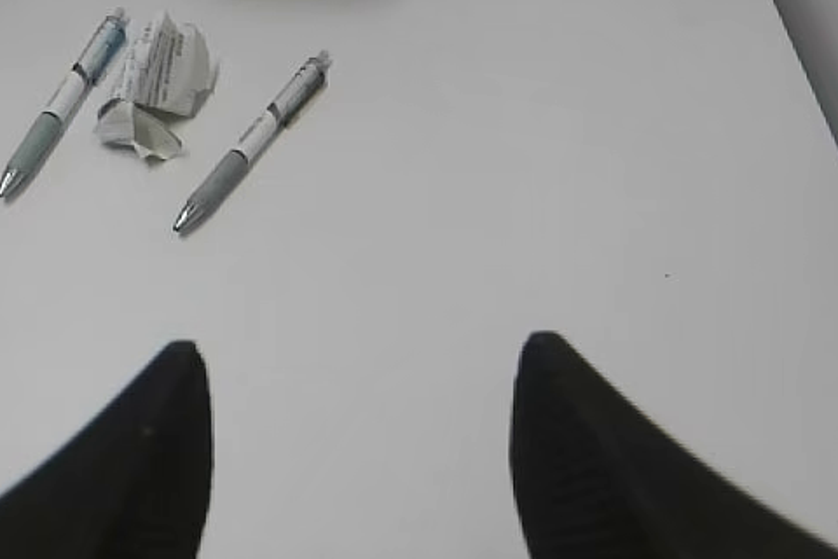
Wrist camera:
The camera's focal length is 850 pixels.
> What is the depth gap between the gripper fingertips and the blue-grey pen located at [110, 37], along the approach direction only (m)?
0.397 meters
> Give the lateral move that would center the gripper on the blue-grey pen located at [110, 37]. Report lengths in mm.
Left 139 millimeters
